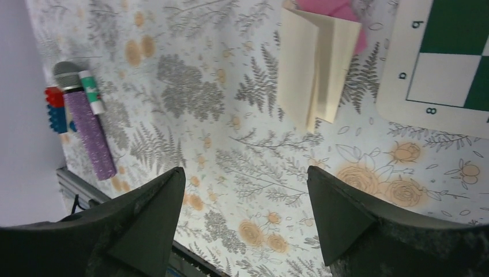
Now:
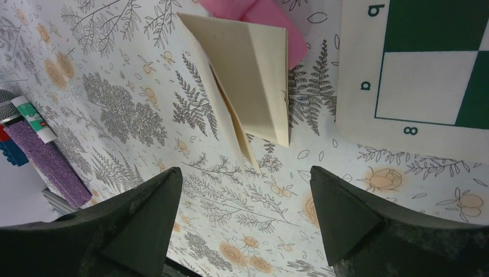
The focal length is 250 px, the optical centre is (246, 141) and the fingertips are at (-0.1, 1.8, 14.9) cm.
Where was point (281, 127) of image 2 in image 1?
[332, 105]
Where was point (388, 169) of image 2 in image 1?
[410, 143]
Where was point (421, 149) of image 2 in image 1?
[437, 126]
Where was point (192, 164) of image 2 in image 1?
[239, 139]
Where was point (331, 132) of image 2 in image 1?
[370, 111]
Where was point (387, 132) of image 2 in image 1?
[413, 112]
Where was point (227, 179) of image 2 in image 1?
[269, 153]
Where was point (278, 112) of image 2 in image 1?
[335, 92]
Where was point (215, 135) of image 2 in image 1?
[270, 112]
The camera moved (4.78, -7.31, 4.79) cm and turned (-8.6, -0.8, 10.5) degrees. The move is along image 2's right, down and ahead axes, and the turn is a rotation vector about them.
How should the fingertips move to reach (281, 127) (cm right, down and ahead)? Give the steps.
Same point in image 1: (332, 105)
Lens distortion: small
Without the rotation = (332, 105) rotated by (8.6, 0.8, -10.5) degrees = (327, 49)
Disparity in y = 49 - 127 = -78 px
Pixels from centre = 49 - 141 = -92 px
Depth = (focal length * move down - pixels from centre * move ahead) / disparity = (250 * (-7.31) - (-92) * 4.79) / (-78) = (-1827.5 - (-440.68)) / (-78) = -1386.82 / (-78) = 17.8 cm
Right of the camera = (x - centre x) * depth / focal length = (281 - 246) * 17.8 / 250 = 2.5 cm
Down from the camera = (y - centre y) * depth / focal length = (127 - 141) * 17.8 / 250 = -1.0 cm
From the fingertips = (right, down, depth) - fingertips = (2.5, -1.0, 17.8) - (-0.1, 1.8, 14.9) = (2.6, -2.8, 2.9) cm
Would the fingertips close on that exact spot? no
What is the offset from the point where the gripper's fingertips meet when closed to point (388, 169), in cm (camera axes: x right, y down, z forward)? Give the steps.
Same point in image 1: (410, 143)
Lens distortion: small
Without the rotation = (410, 143) rotated by (8.6, 0.8, -10.5) degrees = (412, 74)
Disparity in y = 74 - 169 = -95 px
Pixels from centre = 74 - 141 = -67 px
Depth = (focal length * move down - pixels from centre * move ahead) / disparity = (250 * (-7.31) - (-67) * 4.79) / (-95) = (-1827.5 - (-320.93)) / (-95) = -1506.57 / (-95) = 15.9 cm
Right of the camera = (x - centre x) * depth / focal length = (388 - 246) * 15.9 / 250 = 9.0 cm
Down from the camera = (y - centre y) * depth / focal length = (169 - 141) * 15.9 / 250 = 1.8 cm
From the fingertips = (right, down, depth) - fingertips = (9.0, 1.8, 15.9) - (-0.1, 1.8, 14.9) = (9.1, 0.0, 1.0) cm
Would the fingertips close on that exact spot? no
